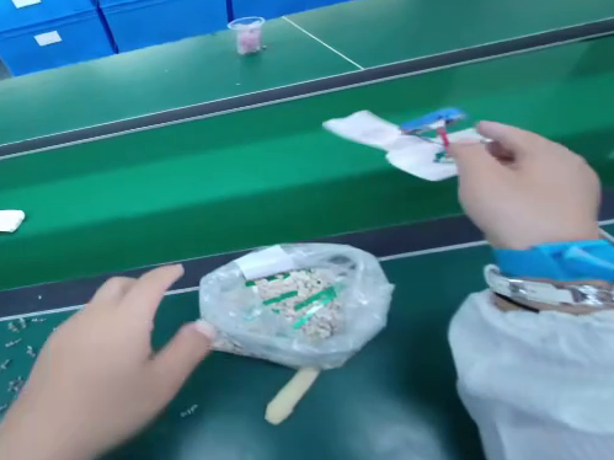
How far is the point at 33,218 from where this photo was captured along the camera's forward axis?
1.466 ft

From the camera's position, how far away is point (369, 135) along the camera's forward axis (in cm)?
45.1

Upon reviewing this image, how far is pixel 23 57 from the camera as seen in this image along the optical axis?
1.245 m

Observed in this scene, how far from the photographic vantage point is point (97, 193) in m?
0.479

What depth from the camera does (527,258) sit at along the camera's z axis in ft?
0.967

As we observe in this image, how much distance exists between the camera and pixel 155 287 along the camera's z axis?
0.813 feet
